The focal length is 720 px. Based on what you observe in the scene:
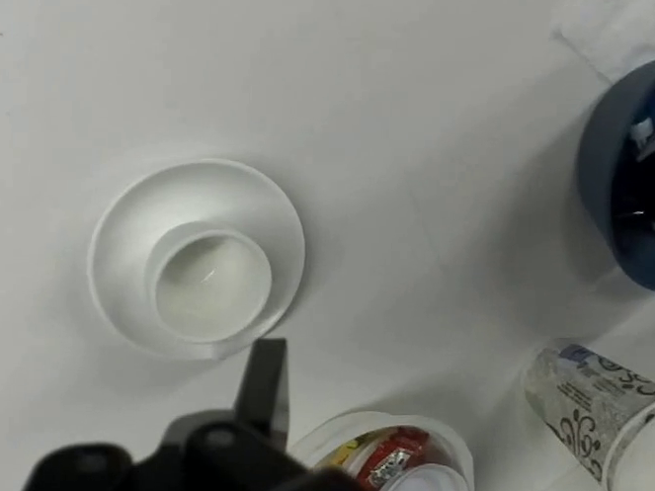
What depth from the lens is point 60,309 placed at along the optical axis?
1.330 ft

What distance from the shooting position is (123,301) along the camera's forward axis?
410mm

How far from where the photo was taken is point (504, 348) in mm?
543

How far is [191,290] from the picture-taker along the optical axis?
411 mm

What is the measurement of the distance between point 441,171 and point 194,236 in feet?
0.565

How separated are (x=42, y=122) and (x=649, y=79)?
1.139ft

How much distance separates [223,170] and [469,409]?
27.8 centimetres

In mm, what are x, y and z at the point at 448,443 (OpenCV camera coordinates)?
(81, 133, 481)

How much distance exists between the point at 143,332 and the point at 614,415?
30.2 cm

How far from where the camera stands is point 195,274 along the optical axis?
1.350 feet

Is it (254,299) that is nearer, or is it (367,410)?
(254,299)

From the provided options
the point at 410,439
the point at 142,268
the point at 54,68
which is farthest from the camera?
the point at 410,439

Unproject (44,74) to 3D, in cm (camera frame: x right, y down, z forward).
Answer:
(-13.8, -8.3, 36.2)

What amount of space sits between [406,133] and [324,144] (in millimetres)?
55

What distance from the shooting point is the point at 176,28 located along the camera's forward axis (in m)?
0.377

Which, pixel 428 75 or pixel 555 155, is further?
pixel 555 155

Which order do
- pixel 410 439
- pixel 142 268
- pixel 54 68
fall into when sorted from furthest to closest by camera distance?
1. pixel 410 439
2. pixel 142 268
3. pixel 54 68

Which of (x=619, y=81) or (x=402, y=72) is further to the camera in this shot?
(x=619, y=81)

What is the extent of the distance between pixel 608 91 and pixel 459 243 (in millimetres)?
144

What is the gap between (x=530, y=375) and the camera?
0.560m

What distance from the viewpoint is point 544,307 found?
0.544 meters

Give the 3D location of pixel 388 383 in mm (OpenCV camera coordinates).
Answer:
(44, 99, 512)

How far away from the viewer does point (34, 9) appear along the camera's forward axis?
1.153ft
